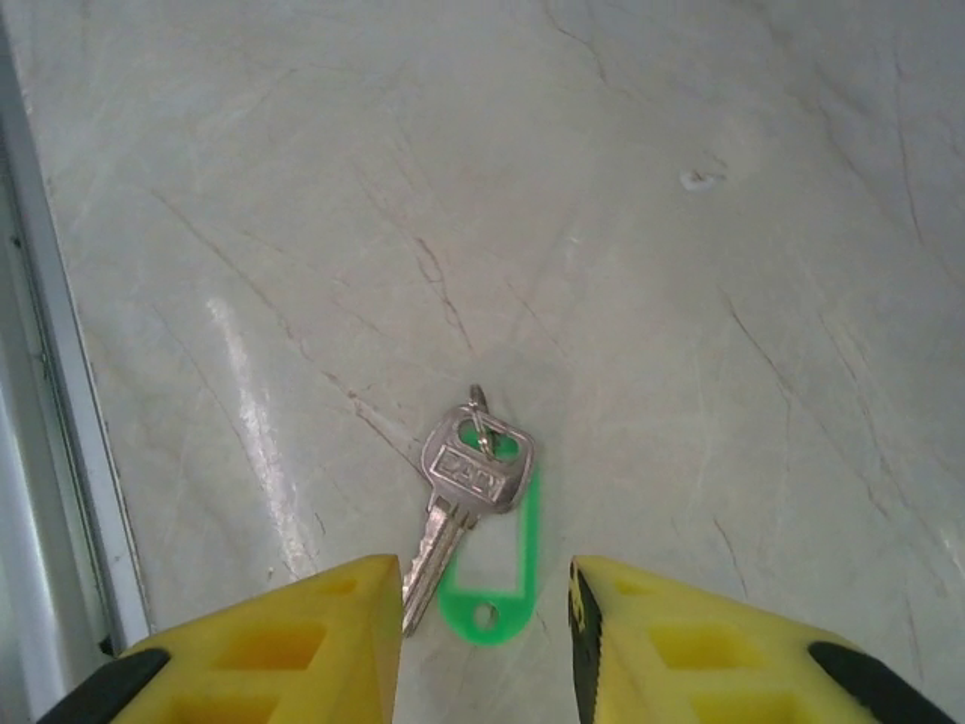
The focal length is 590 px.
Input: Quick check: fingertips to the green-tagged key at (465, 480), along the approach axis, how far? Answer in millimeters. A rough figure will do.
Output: 43 millimetres in the pointing direction.
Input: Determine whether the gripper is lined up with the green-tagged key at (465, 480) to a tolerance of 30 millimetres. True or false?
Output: True.
